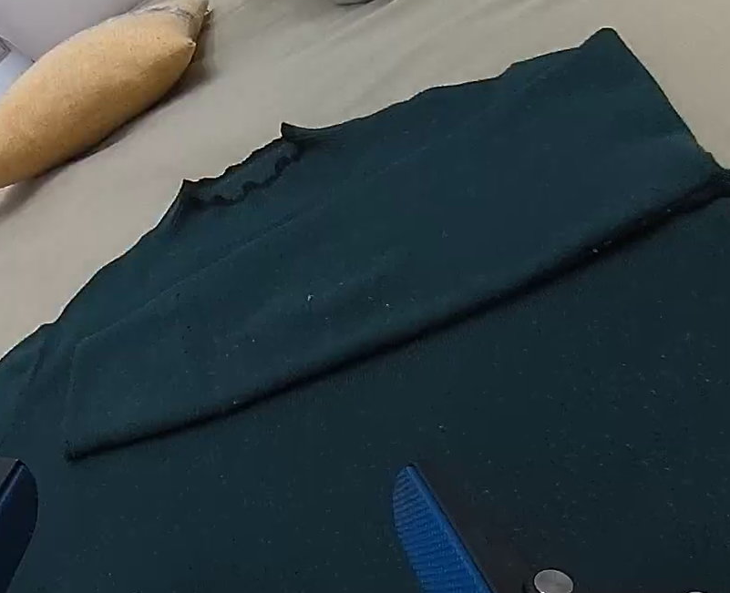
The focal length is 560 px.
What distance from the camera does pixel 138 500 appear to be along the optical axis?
0.243 m

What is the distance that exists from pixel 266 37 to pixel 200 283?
0.410 m

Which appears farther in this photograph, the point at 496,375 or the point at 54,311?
the point at 54,311

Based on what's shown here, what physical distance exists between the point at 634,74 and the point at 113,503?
0.367 metres

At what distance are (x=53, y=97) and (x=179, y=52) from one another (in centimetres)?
17.7

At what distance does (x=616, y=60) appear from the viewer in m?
0.294

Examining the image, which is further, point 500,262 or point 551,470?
point 500,262

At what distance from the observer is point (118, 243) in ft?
1.459

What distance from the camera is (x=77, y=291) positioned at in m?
0.423

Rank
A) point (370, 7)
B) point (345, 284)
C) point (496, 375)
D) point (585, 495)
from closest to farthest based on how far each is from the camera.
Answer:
point (585, 495), point (496, 375), point (345, 284), point (370, 7)

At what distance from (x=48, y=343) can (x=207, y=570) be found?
0.264 m

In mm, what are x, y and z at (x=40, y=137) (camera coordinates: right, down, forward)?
(-418, -222, 635)

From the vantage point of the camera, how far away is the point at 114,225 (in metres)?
0.474

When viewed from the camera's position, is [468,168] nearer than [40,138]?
Yes

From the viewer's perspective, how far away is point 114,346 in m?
0.335

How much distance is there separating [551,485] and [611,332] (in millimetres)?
61

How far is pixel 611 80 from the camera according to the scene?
0.284 m

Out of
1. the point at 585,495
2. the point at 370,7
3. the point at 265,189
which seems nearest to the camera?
the point at 585,495

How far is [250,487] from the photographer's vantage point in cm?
22.4

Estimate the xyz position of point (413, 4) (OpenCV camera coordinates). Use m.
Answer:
(0.059, -0.268, 0.473)

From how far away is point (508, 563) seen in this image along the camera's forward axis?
79 millimetres

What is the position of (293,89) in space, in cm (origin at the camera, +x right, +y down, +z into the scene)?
(-5.7, -18.5, 47.6)

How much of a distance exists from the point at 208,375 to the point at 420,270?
0.117m
